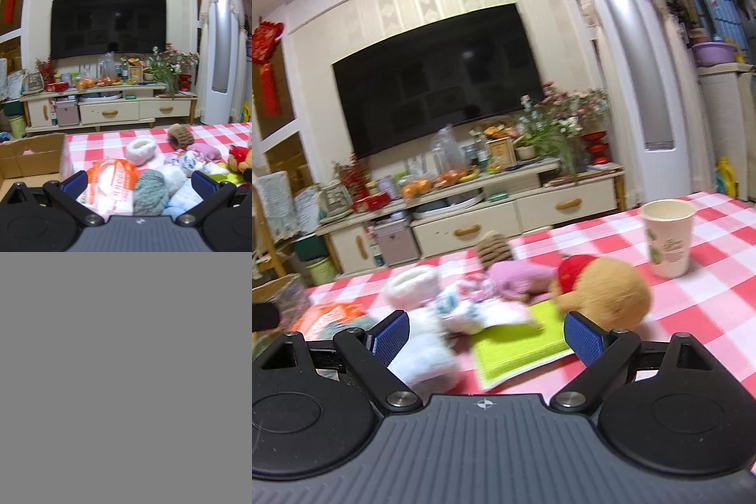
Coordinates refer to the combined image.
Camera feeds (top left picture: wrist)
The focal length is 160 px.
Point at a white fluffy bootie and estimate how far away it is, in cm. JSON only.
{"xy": [140, 149], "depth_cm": 36.8}
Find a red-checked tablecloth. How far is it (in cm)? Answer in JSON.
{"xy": [216, 132], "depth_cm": 55.0}
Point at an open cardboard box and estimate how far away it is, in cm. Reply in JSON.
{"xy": [13, 162], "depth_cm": 28.8}
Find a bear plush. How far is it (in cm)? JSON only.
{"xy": [246, 158], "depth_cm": 29.3}
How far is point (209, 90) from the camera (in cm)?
143.9
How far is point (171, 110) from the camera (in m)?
1.536
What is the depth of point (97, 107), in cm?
136.0
